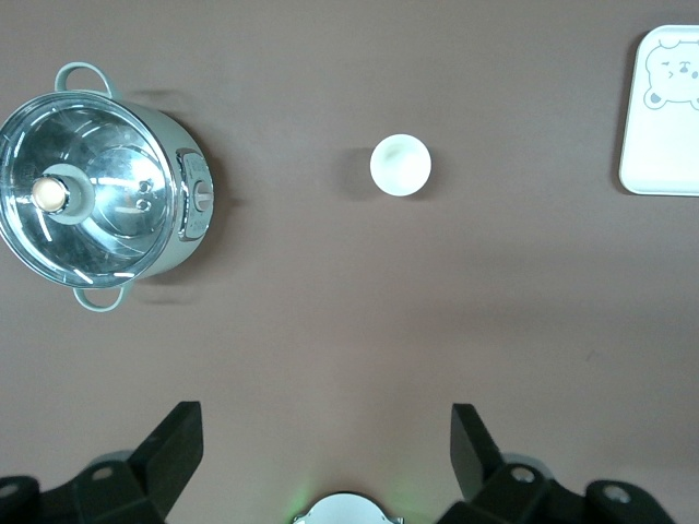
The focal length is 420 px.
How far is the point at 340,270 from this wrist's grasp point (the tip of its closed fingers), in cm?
49.0

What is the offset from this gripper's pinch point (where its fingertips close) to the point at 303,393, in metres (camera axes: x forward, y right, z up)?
(0.527, -0.071, -0.145)

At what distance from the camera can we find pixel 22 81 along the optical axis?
0.627 meters

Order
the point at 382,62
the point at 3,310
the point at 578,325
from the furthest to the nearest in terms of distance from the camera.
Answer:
the point at 3,310 → the point at 578,325 → the point at 382,62

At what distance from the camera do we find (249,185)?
63.6 centimetres

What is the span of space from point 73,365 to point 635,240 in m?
0.913

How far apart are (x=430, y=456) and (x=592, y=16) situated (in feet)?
2.280

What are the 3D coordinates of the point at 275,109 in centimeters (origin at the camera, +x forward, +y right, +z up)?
(61.4, -11.2, 22.8)

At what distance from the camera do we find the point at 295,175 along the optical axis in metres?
0.629

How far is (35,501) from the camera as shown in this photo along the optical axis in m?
0.102

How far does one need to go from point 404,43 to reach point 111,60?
42.6 centimetres

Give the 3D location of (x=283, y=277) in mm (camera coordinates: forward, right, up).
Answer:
(658, -108, -17)

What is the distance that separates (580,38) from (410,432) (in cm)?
63.6

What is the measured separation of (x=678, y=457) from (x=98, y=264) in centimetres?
92.5

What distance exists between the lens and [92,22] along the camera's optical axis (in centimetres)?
60.7

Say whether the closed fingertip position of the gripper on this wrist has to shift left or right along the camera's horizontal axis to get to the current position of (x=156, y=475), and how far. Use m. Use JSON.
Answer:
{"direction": "left", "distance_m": 0.045}

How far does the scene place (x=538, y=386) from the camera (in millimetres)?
666

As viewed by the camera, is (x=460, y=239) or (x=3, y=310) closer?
(x=460, y=239)

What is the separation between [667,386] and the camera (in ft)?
2.147

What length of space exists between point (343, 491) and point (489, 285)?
428 mm

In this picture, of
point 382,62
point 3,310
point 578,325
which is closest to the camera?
point 382,62

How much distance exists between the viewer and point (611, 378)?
657 mm

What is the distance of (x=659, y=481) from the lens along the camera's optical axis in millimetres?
683

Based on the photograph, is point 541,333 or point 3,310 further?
point 3,310

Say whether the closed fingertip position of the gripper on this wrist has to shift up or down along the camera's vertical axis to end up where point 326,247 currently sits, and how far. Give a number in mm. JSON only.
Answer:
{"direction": "up", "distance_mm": 92}

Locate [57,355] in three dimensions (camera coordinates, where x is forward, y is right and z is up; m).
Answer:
(0.704, -0.496, -0.149)
